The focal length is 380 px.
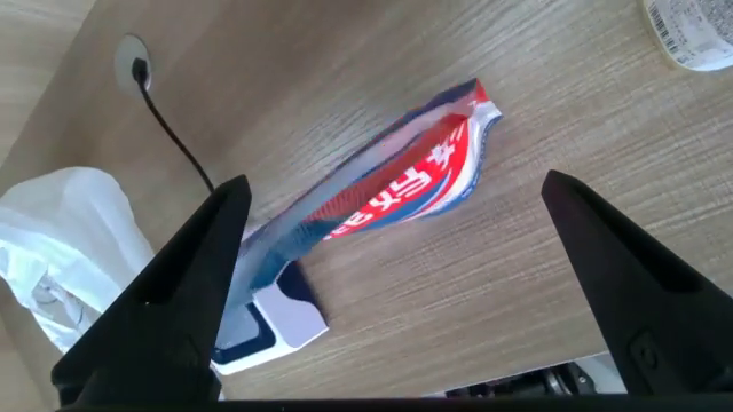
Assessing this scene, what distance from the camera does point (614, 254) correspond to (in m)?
0.084

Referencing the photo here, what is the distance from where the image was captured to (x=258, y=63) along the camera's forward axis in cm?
30.0

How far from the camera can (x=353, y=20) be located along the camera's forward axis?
0.846 feet

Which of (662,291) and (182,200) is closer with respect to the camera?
(662,291)

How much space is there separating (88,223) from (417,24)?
1.138 ft

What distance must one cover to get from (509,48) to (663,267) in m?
0.180

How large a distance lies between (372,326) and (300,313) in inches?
2.32

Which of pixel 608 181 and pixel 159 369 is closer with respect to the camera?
pixel 159 369

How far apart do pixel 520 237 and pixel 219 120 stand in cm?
26.4

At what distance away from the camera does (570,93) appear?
0.210 metres

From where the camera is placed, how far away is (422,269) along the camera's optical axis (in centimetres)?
27.3

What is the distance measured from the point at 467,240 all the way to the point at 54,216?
0.370 metres

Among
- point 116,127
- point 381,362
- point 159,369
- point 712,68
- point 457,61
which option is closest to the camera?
point 159,369

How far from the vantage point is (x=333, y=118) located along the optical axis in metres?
0.280

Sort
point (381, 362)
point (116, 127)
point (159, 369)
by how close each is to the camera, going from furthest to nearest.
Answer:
point (116, 127) > point (381, 362) > point (159, 369)

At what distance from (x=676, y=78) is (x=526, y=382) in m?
0.205

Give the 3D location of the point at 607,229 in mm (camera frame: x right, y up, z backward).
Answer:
(56, -6, -85)

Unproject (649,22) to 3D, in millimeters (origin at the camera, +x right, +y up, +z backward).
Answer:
(145, 93, -189)

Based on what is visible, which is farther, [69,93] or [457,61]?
[69,93]

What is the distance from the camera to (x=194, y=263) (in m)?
0.083

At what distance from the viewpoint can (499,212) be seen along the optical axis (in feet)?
0.788

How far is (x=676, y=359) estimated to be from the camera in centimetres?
6.8

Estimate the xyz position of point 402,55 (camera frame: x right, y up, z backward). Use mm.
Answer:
(25, 99, -248)
